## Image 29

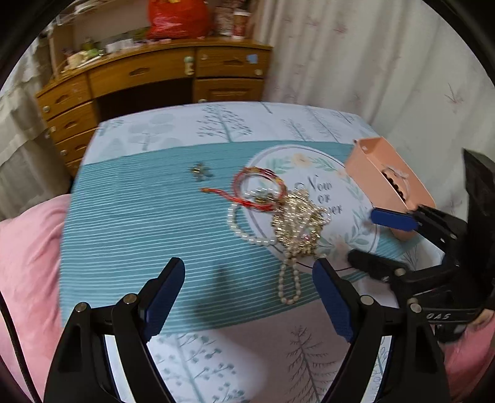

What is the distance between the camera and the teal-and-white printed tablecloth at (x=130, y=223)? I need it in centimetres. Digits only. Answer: 17.7
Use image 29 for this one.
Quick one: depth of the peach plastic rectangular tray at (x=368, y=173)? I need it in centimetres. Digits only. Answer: 23.8
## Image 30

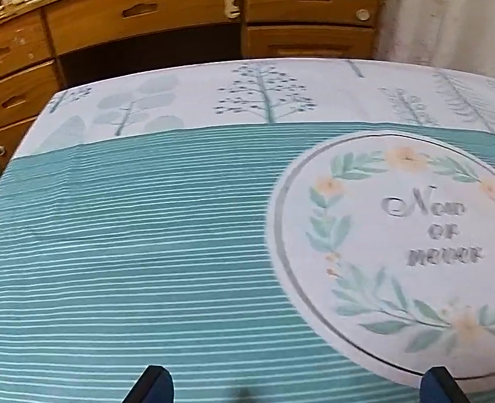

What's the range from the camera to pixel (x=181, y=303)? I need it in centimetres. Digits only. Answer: 17.6
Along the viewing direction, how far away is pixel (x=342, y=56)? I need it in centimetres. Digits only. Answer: 90.2
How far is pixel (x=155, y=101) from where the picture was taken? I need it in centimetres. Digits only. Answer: 32.9
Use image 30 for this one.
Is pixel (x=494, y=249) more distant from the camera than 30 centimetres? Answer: No.
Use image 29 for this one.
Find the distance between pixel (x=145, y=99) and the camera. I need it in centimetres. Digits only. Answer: 67.8
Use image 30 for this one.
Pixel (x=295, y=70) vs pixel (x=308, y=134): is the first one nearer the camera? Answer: No.
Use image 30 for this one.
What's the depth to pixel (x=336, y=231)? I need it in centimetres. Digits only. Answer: 20.3
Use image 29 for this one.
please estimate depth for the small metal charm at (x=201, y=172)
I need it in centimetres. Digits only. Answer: 21.9
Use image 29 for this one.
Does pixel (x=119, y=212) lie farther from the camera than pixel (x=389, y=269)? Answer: Yes.
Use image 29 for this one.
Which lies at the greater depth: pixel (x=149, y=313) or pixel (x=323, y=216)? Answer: pixel (x=323, y=216)
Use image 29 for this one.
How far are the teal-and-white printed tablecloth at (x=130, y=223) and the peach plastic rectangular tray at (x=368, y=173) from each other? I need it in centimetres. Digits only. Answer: 31.9
